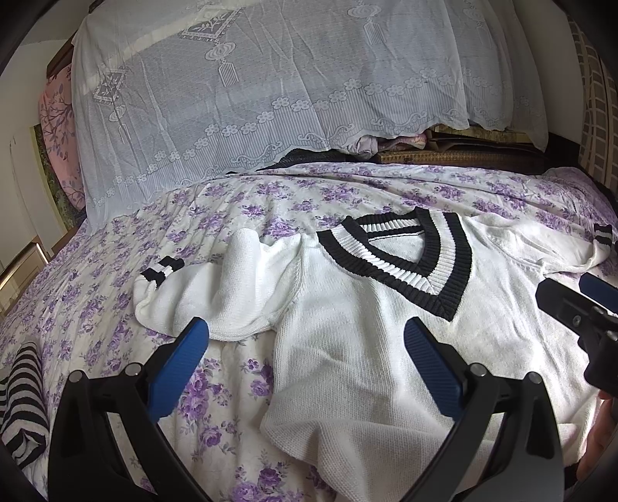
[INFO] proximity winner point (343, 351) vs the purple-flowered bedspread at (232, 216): point (343, 351)
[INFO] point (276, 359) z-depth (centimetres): 19.4
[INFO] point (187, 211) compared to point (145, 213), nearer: point (187, 211)
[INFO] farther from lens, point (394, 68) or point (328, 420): point (394, 68)
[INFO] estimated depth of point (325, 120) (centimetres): 63.1
